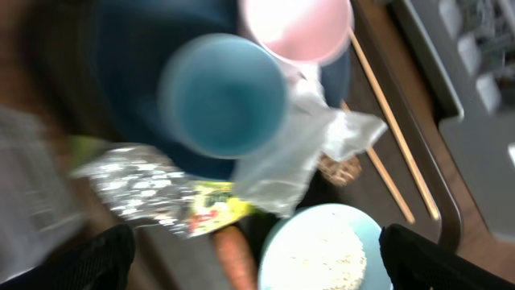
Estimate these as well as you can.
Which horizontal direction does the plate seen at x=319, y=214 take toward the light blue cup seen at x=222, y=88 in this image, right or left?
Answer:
left
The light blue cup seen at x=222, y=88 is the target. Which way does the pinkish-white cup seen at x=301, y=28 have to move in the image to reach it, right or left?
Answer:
left
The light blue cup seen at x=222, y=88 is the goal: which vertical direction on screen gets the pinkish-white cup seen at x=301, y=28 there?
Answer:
down
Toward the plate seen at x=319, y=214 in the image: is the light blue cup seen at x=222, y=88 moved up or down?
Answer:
down
